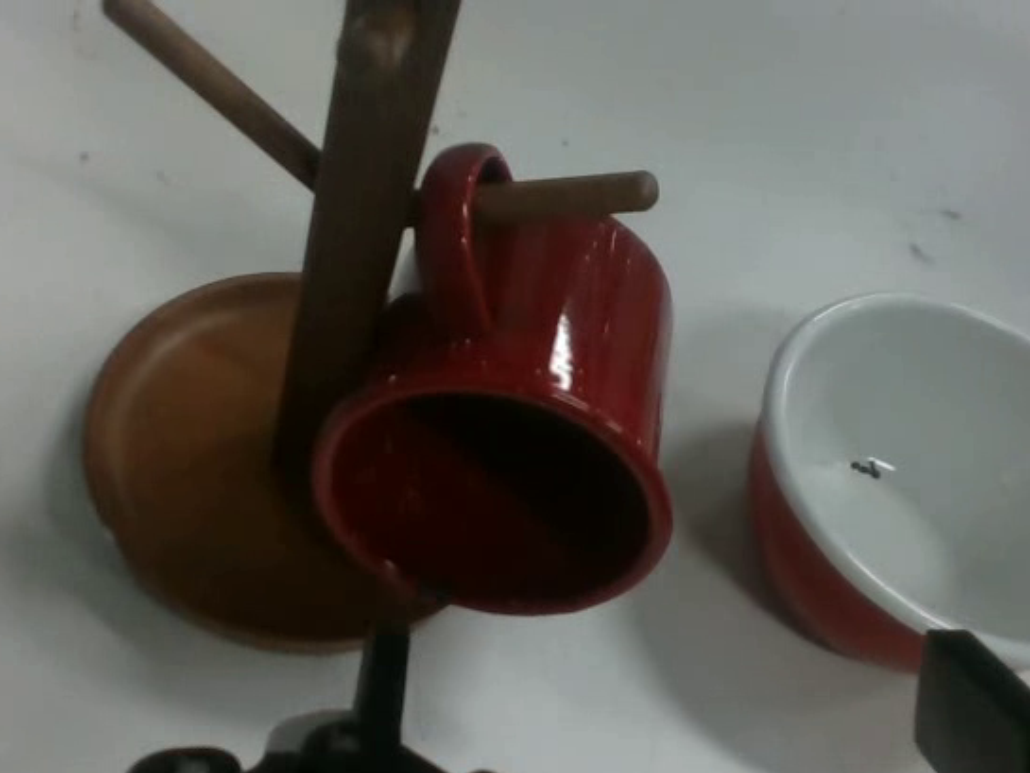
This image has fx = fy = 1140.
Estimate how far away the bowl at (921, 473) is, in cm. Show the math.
Real size ≈ 13.7 cm
Edges: (909, 295), (909, 671)
Size in the image = 671 - 295 = 376 px
Distance = focal length · real size / size in the image = 1140 · 13.7 / 376 = 41.5 cm
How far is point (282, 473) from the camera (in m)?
0.39
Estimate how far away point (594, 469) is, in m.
0.35
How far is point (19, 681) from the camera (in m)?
0.35
